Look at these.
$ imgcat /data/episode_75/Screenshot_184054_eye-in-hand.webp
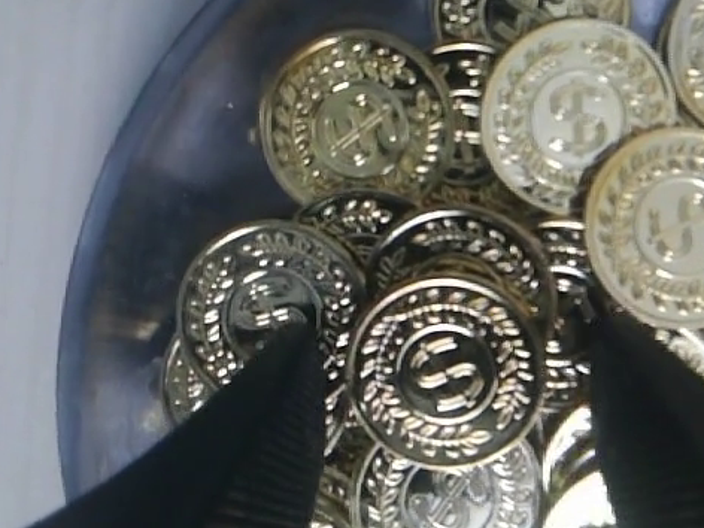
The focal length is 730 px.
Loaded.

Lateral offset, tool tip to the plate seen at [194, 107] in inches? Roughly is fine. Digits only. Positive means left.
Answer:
+2
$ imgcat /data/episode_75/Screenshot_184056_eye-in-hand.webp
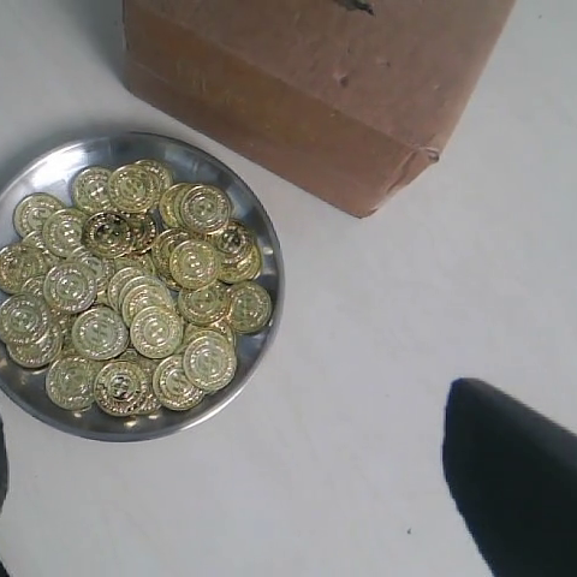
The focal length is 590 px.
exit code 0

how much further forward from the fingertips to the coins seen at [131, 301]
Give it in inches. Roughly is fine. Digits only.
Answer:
10
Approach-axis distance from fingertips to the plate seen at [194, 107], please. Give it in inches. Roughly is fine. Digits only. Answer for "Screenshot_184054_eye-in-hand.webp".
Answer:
1
